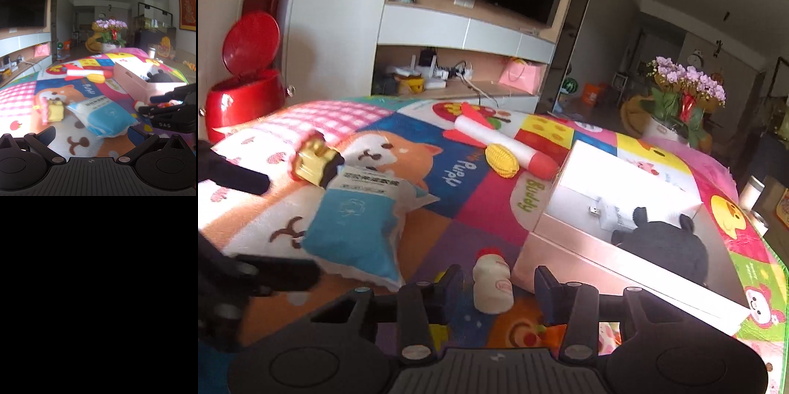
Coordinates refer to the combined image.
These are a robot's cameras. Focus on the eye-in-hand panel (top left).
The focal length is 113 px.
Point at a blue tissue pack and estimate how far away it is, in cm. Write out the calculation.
Pixel: (103, 113)
Endpoints: (90, 131), (114, 101)
Size in the image = √((114 - 90)² + (131 - 101)²) = 38 px
Real size ≈ 6.8 cm
Depth = focal length × real size / size in the image = 113 × 6.8 / 38 = 20.2 cm
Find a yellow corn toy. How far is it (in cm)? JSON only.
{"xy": [96, 78], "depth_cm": 37.1}
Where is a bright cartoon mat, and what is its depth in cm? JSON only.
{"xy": [20, 96], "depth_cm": 28.7}
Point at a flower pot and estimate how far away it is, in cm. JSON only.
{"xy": [110, 44], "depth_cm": 124.3}
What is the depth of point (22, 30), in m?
1.310
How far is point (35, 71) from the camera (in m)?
1.663
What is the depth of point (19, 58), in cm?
158.7
